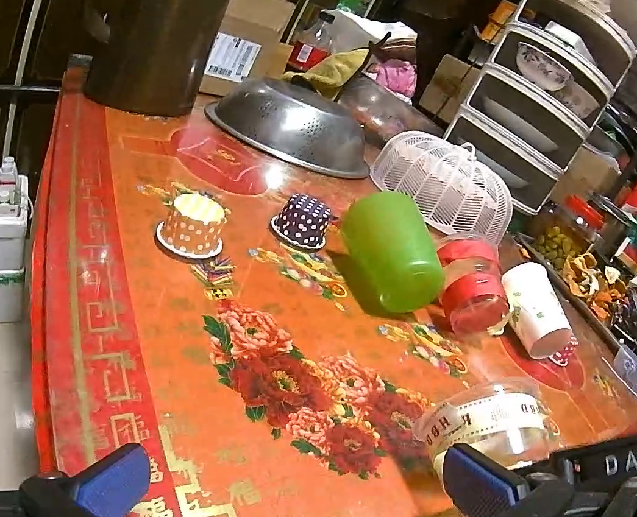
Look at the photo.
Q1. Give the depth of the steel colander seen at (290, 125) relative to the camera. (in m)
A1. 0.57 metres.

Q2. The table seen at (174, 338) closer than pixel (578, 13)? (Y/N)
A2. Y.

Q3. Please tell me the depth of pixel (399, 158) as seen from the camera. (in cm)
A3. 61 centimetres.

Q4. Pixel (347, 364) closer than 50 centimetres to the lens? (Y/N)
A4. Y.

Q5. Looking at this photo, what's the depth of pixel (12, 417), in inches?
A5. 32 inches.

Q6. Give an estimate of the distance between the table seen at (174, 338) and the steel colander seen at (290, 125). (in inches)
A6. 16 inches.

